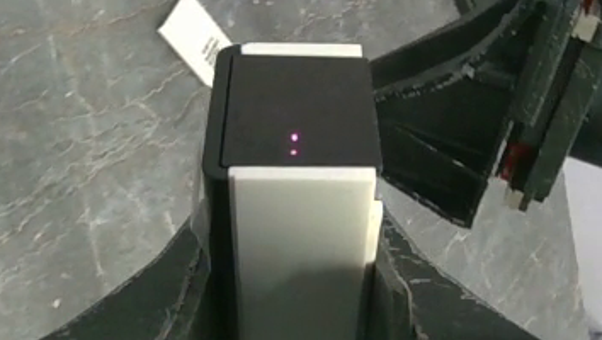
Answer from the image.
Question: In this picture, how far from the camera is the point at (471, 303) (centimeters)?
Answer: 9.4 centimeters

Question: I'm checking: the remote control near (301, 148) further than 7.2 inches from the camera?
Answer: nope

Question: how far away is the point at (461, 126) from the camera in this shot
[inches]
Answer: 11.1 inches

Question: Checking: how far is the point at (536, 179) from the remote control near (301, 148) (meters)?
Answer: 0.204 meters

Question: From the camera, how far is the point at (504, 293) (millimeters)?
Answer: 614 millimeters

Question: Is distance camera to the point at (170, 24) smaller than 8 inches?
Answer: nope

